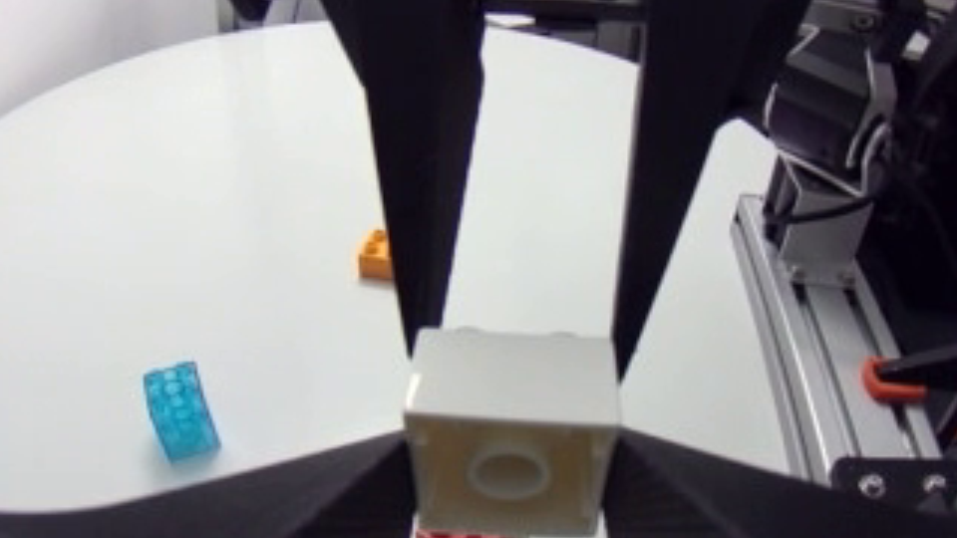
- Which one is closer up, the blue brick at (180, 407) or the white duplo block at (512, 440)?
- the white duplo block
- What would you say the width of the white duplo block at (512, 440) is? I need it in centimetres.
- about 3.0 centimeters
- How far off is the blue brick at (180, 407) from the white duplo block at (512, 440)? I need it in centimetres.
- about 27.7 centimeters
